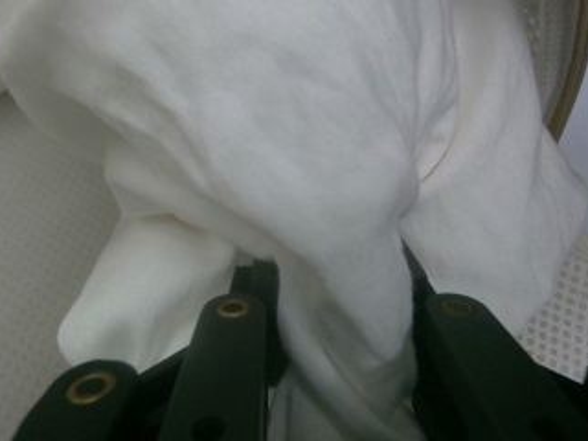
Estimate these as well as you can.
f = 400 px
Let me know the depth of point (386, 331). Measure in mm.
75 mm
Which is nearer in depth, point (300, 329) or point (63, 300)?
point (300, 329)
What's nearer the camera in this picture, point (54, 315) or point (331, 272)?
point (331, 272)
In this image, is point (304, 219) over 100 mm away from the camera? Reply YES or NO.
NO
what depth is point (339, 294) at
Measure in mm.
74 mm
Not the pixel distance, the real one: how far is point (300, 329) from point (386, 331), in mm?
17 mm
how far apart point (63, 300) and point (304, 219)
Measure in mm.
114 mm
